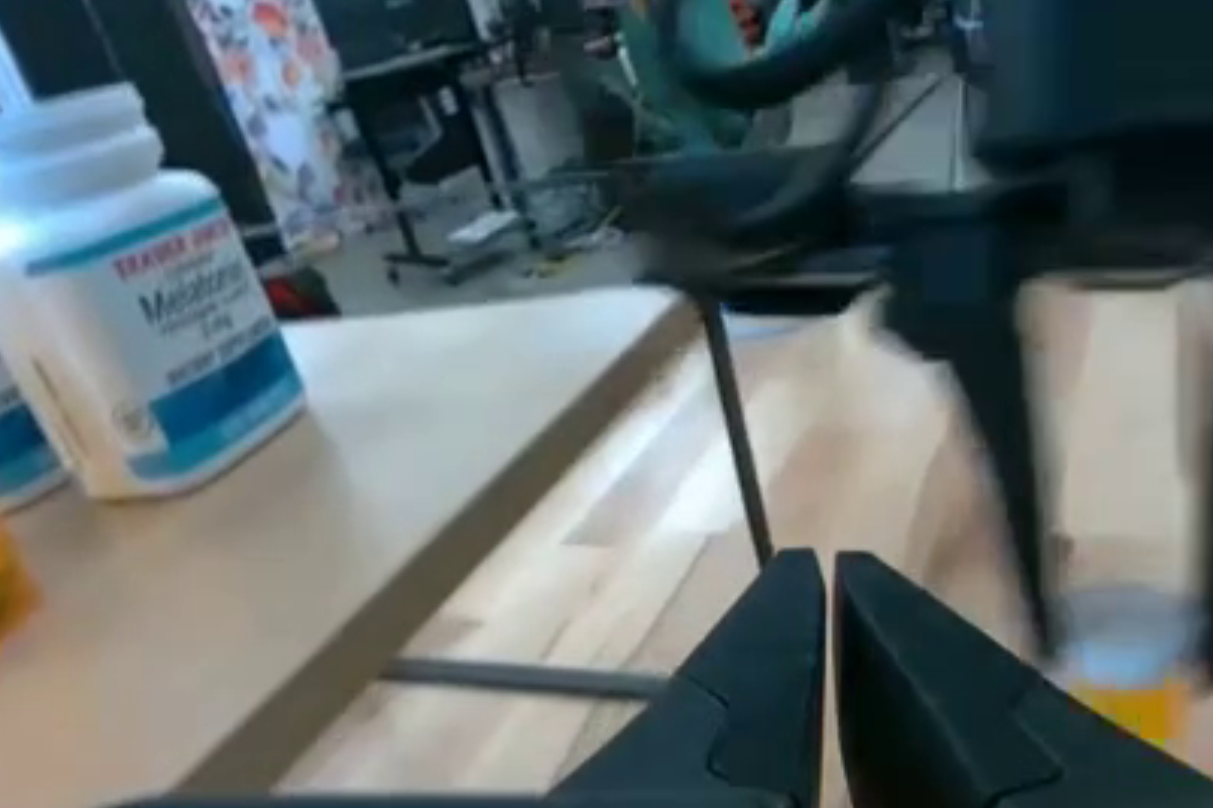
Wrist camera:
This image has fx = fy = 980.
**Question:** In the real world, how long is the white medicine bottle at [101, 258]? In centimeters, please.
**Answer:** 8.3 cm or so.

**Question:** Tell me if the white medicine bottle at [101, 258] would slide into a 4 cm opening without touching the sides.
**Answer:** No

